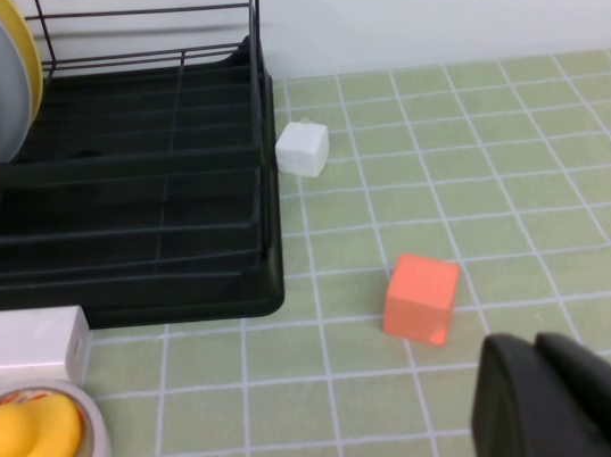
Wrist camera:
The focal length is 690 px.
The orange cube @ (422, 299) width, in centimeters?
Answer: 4.0 centimeters.
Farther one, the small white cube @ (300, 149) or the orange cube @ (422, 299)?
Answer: The small white cube.
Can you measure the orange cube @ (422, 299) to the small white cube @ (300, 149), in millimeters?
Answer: 191 millimeters.
